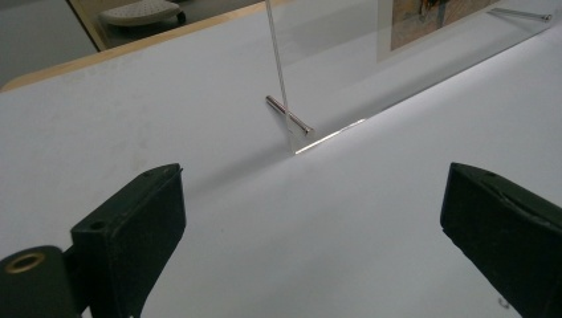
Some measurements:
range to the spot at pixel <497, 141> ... 22 cm.
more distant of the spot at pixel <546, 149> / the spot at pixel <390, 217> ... The spot at pixel <546, 149>.
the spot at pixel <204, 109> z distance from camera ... 26 cm.
